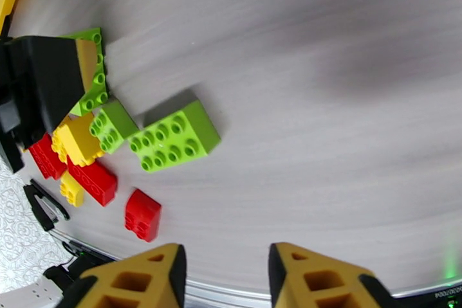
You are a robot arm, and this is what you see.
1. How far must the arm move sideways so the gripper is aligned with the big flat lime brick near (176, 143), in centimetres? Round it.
Left: 4 centimetres
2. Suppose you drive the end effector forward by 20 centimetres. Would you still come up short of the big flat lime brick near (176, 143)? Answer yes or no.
No
